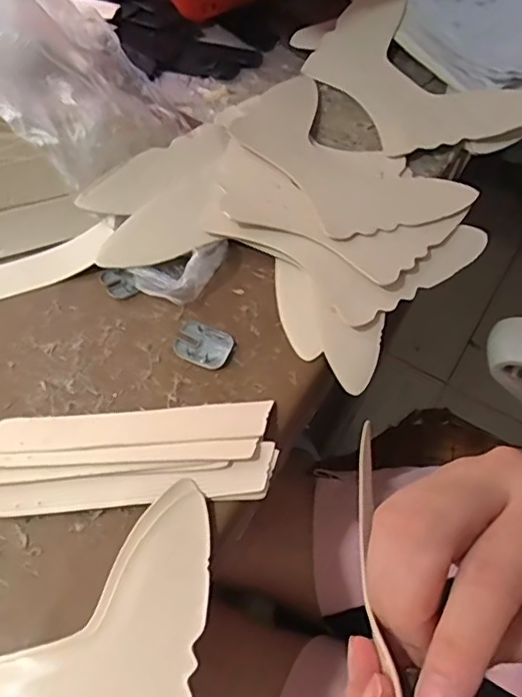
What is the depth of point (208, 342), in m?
0.422
